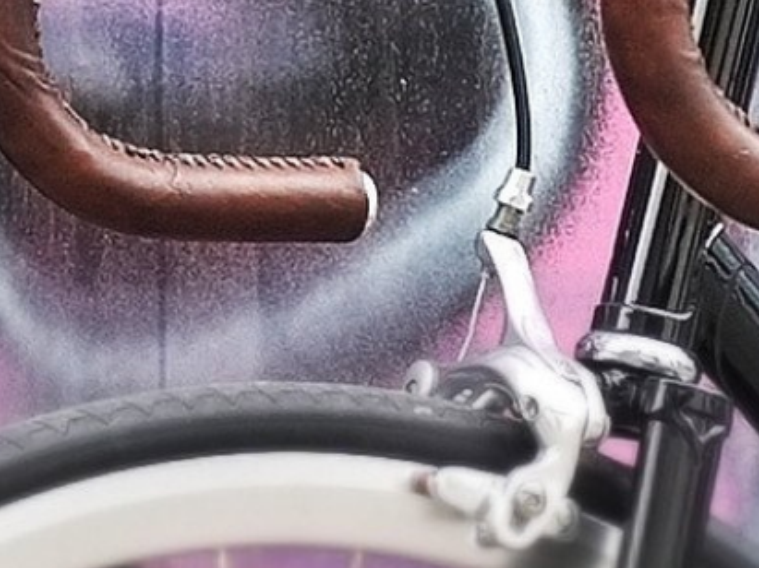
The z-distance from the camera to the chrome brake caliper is 1.0 meters.
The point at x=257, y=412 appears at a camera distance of 1.0 meters.
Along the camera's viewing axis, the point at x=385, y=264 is 1.5 meters out.
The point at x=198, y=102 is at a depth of 1.4 meters.
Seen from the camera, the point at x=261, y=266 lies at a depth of 1.5 meters.
